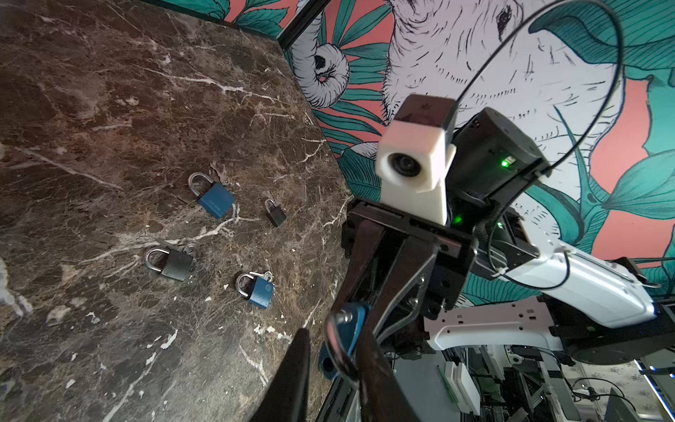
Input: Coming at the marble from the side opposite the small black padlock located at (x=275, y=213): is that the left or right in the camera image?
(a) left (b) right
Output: (a)
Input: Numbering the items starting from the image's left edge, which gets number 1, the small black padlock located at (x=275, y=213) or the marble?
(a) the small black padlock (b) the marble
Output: (b)
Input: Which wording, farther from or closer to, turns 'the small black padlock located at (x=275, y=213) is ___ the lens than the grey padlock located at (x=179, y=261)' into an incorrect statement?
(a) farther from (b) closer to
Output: (b)
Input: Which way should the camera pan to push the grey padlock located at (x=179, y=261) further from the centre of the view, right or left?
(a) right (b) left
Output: (a)
